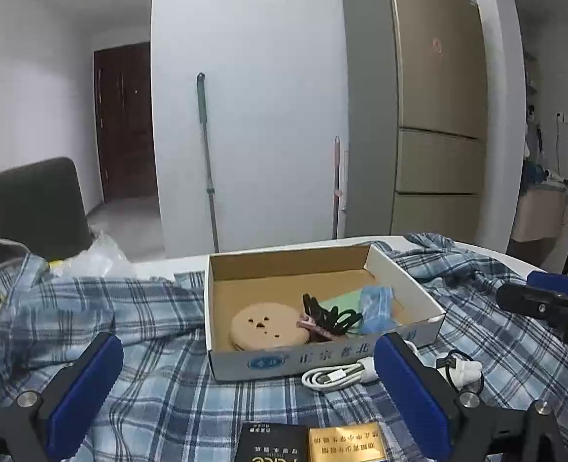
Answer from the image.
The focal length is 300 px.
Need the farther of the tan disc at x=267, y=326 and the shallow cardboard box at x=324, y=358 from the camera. the tan disc
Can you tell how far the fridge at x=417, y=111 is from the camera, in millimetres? 1005 millimetres
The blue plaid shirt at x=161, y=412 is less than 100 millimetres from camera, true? nope
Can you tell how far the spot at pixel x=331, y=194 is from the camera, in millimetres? 1568 millimetres
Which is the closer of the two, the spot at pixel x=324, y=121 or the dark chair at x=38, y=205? the dark chair at x=38, y=205
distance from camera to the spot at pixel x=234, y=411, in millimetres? 212 millimetres
